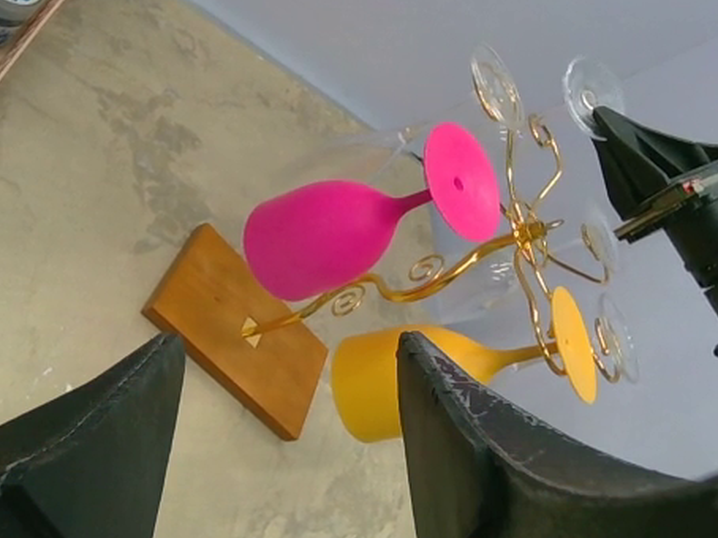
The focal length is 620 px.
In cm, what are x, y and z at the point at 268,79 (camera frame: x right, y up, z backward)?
(-12.2, 25.3, -80.6)

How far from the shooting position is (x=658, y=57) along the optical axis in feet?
3.084

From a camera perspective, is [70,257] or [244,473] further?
[244,473]

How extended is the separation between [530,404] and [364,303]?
30.1cm

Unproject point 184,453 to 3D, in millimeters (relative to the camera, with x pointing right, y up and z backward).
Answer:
(-156, -164, -545)

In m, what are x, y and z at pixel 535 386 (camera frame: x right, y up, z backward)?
(0.258, -0.172, -0.927)

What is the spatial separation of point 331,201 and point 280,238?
0.045 meters

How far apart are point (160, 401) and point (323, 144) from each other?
762mm

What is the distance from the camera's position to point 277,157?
77.7 centimetres

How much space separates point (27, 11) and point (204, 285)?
0.911 feet

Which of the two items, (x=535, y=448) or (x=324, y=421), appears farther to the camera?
(x=324, y=421)

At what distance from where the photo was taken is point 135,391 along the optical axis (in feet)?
0.351

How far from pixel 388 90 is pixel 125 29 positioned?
44.3 centimetres

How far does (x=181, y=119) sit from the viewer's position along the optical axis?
0.655 m

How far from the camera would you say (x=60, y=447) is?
0.079 m

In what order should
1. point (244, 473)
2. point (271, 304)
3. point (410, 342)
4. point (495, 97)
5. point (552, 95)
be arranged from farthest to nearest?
1. point (552, 95)
2. point (271, 304)
3. point (244, 473)
4. point (495, 97)
5. point (410, 342)

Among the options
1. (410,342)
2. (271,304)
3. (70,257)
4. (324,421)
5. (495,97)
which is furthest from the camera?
(324,421)

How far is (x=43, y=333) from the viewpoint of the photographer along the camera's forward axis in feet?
1.545

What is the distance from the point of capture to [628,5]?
83.6cm

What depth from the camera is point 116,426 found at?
0.097m

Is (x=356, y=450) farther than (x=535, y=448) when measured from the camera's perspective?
Yes

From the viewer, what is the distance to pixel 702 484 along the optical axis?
0.133 feet

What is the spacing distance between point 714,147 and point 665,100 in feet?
1.677
